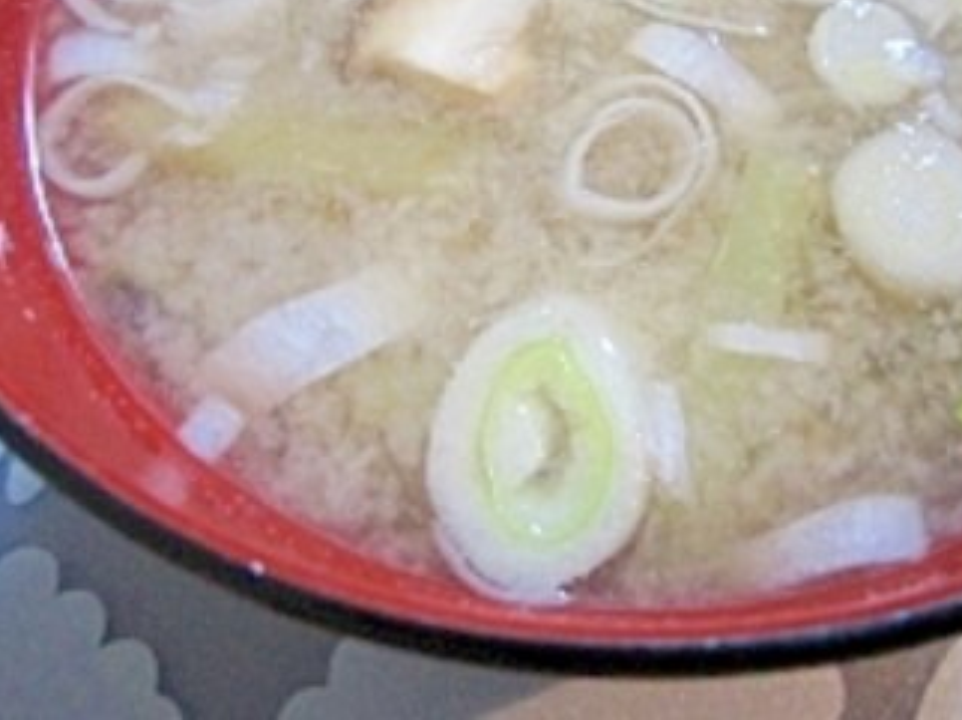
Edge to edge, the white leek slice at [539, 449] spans 0.7 inches.
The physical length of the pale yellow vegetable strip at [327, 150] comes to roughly 1.0 inches.
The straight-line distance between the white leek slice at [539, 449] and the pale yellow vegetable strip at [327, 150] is 1.4 inches.
